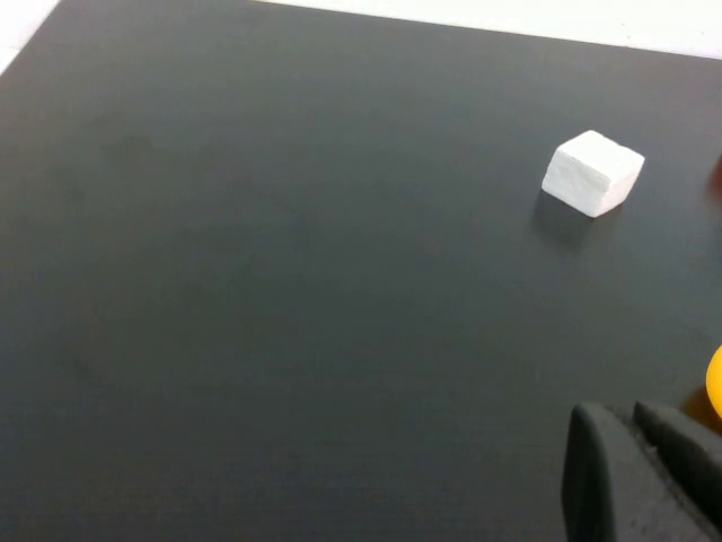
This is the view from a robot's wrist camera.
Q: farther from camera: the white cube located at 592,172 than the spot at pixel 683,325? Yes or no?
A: yes
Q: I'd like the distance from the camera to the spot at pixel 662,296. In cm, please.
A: 32.2cm
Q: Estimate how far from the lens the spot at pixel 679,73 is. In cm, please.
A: 56.6cm
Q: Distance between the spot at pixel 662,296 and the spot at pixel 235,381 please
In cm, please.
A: 20.2cm
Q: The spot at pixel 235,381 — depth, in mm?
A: 246mm
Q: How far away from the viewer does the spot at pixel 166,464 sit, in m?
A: 0.216m
